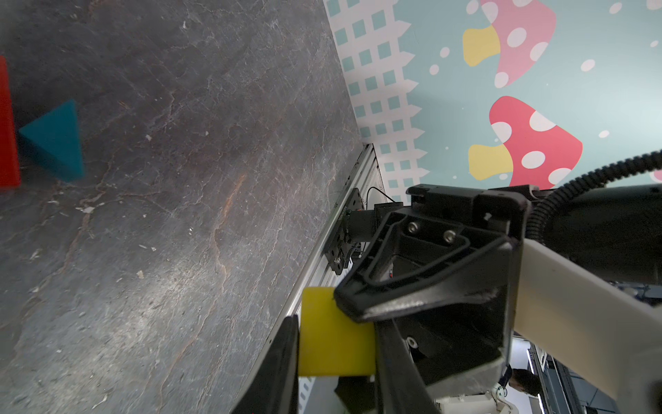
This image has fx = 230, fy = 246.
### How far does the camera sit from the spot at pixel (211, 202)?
Roughly 23.0 cm

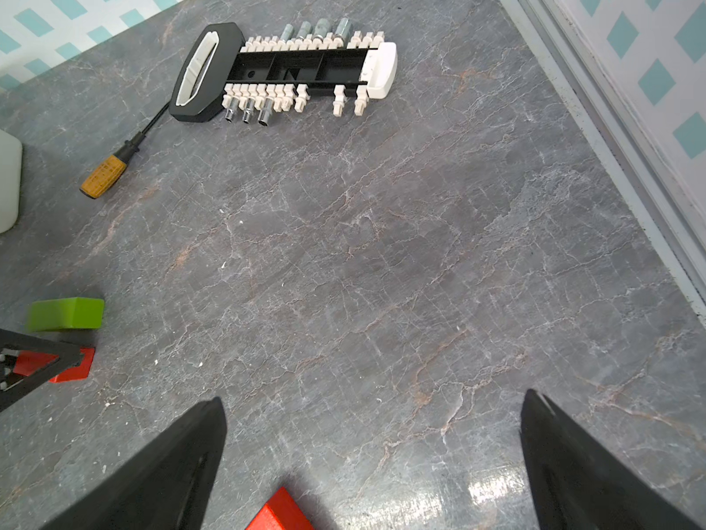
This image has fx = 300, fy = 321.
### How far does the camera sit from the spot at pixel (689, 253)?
Roughly 24.7 cm

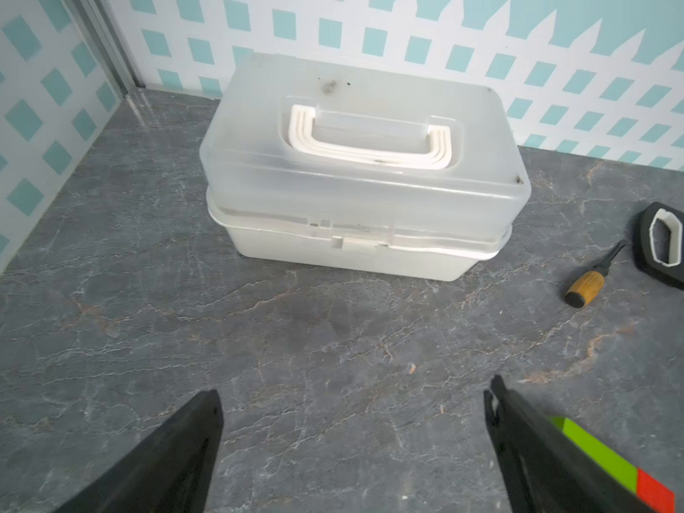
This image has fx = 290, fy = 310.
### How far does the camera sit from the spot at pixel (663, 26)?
Roughly 33.7 cm

